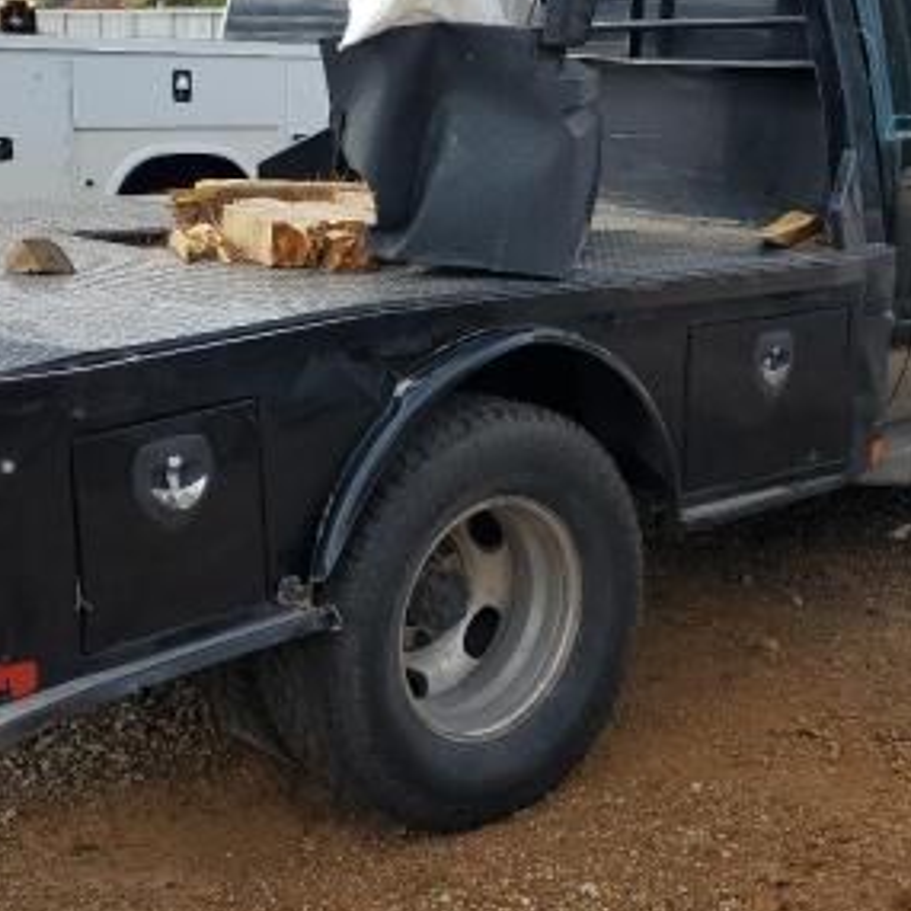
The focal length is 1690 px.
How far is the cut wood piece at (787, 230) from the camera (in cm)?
427.0
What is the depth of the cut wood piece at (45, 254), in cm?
347.9
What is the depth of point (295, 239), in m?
3.686
